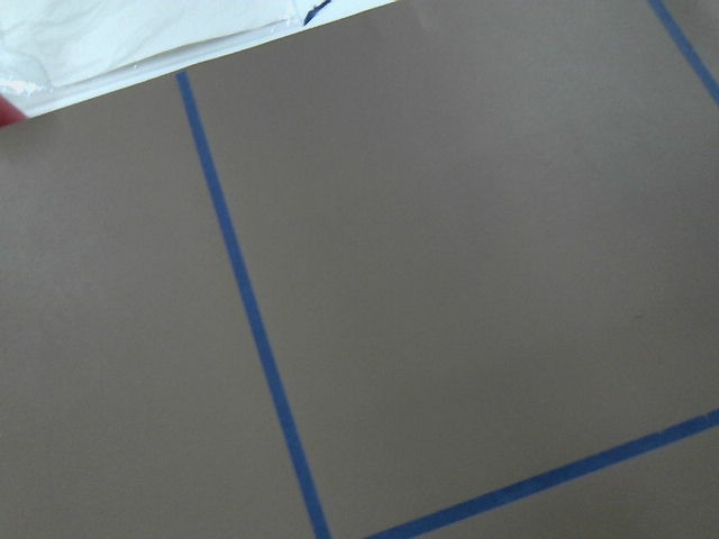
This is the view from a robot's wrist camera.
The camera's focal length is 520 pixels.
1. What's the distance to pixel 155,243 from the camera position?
40.1 cm
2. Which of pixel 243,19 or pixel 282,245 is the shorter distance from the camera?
Pixel 282,245
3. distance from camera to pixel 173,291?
39.0 cm
